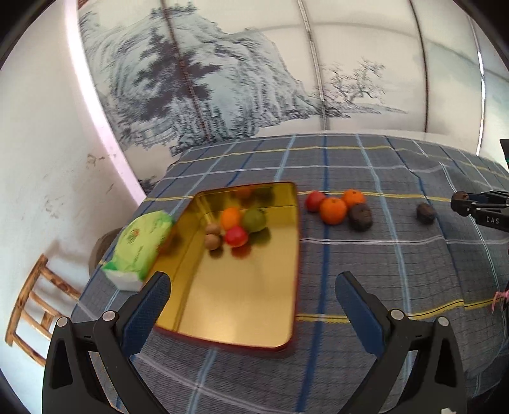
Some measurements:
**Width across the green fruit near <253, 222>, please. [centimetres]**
approx. 3.6 centimetres

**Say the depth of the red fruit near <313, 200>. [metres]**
approx. 0.289 metres

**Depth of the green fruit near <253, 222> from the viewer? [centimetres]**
approx. 28.0 centimetres

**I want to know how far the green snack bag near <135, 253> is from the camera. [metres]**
approx. 0.244 metres

